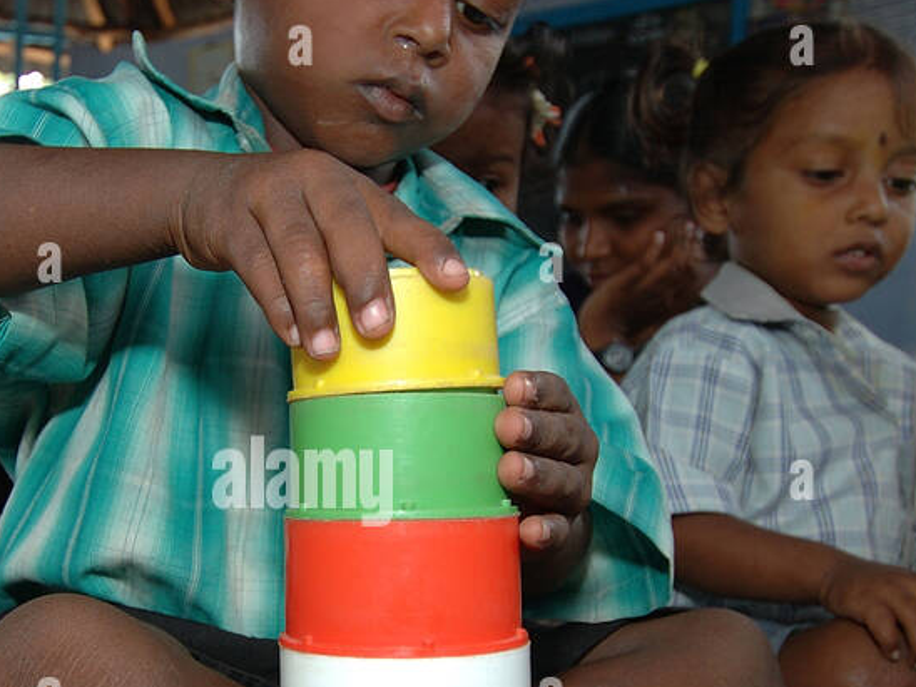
If you measured the red plastic cup near 405,587 with a tape, what would you get along its longest side? A rough figure will do. Answer: About 3 in.
Estimate the distance between the camera and the green plastic cup near 396,457. A rough figure will do. Answer: About 21 in.
